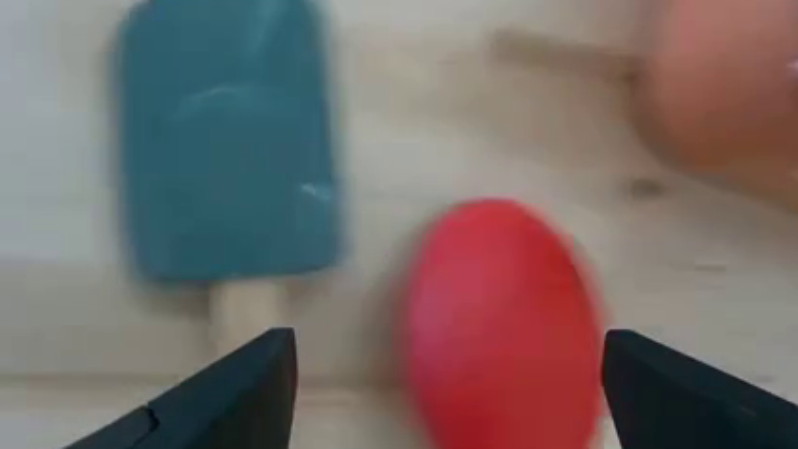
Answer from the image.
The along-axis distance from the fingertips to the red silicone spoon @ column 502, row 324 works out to 6.1 cm.
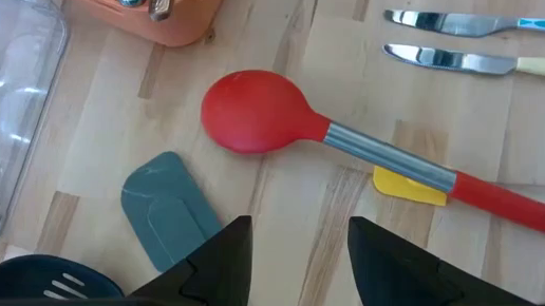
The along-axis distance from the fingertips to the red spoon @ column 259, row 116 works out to 15.3 cm.
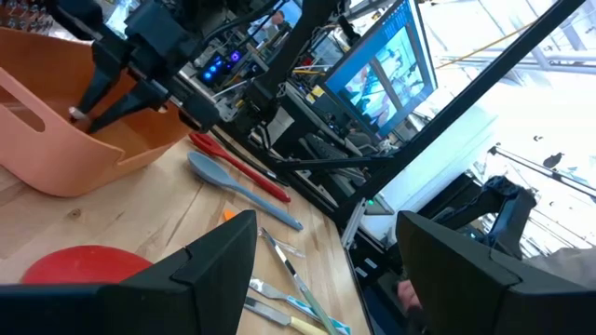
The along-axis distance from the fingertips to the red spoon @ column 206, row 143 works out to 31.1 cm.
